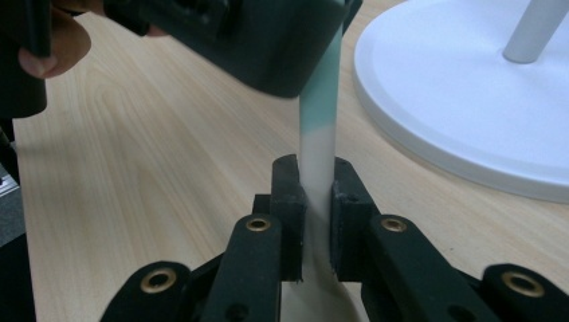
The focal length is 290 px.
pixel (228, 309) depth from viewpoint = 5 centimeters
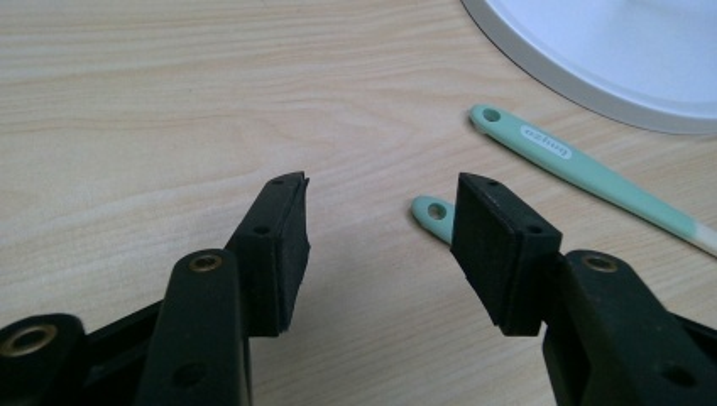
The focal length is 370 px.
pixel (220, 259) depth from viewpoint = 7 centimeters
